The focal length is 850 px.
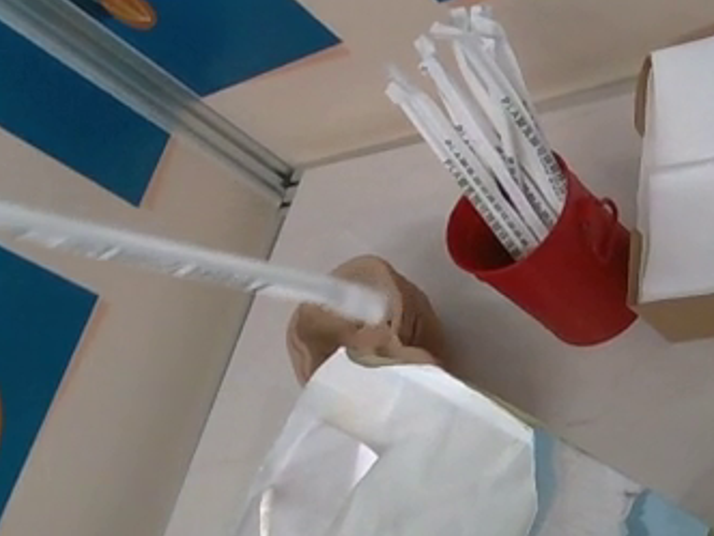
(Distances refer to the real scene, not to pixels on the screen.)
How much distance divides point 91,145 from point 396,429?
67.1cm

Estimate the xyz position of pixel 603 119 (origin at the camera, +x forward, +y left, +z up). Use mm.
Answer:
(689, -204, 123)

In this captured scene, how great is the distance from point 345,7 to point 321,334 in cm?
29.2

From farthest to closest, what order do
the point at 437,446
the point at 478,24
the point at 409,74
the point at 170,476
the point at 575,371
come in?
the point at 170,476
the point at 409,74
the point at 575,371
the point at 478,24
the point at 437,446

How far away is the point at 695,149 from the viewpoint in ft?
1.79

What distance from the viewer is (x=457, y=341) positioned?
2.258ft

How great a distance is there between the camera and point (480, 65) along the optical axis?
50.8cm

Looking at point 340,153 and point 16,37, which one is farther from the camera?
point 340,153

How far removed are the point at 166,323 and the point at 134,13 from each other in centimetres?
33.5

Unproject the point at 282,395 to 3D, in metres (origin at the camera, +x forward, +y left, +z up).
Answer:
(0.825, 0.071, -0.123)

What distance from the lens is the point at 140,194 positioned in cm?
97.0

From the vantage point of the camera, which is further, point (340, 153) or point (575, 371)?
point (340, 153)

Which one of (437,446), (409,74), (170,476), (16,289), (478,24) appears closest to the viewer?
(437,446)

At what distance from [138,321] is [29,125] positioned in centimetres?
23.4

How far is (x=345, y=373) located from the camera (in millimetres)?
353

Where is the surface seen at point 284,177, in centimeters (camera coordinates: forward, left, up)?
(107.1, 8.8, 11.2)

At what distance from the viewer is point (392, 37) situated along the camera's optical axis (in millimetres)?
767

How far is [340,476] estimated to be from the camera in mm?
366

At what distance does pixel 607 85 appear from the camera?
0.72m

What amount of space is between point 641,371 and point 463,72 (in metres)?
0.23

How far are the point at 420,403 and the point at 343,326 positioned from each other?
31.5 cm

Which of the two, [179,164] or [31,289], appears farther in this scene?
[179,164]

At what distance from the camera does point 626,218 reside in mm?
619
